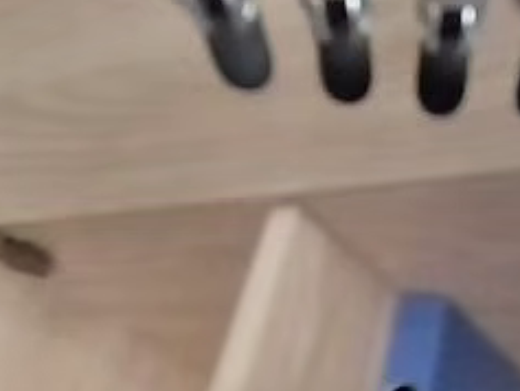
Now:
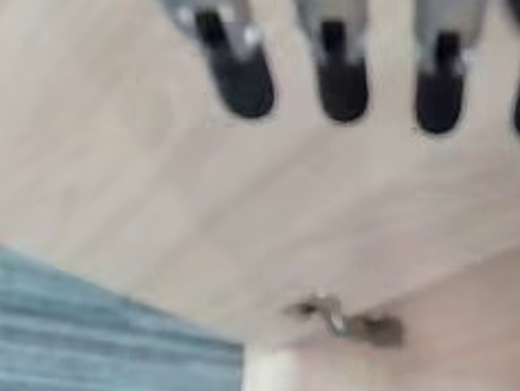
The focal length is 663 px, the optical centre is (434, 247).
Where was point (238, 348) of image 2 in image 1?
out of view
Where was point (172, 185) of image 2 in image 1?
out of view
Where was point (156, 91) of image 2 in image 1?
out of view
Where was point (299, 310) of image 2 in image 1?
out of view
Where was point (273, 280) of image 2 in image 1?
out of view
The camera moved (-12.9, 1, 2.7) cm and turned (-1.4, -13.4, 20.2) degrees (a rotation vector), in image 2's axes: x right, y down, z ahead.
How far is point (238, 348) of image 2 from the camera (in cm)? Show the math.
Same point in image 1: out of view, so can't triangulate
Depth ≈ 64.3 cm
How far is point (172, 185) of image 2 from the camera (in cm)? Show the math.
Same point in image 1: out of view, so can't triangulate
Depth ≈ 37.2 cm
